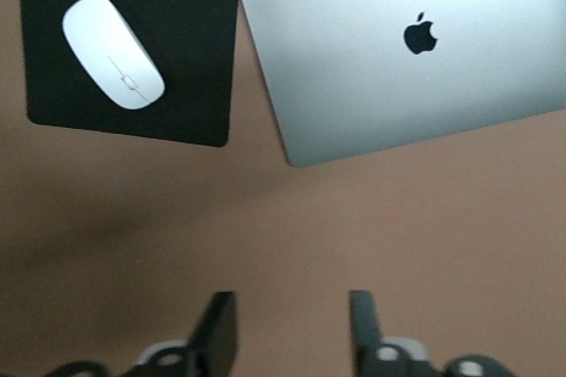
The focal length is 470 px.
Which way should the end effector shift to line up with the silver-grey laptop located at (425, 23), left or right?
Right for the silver-grey laptop located at (425, 23).

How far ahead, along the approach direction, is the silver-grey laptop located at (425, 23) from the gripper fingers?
288 millimetres from the fingertips.

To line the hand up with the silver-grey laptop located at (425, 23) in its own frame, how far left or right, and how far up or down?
Move the gripper 105 millimetres to the right and 145 millimetres up.

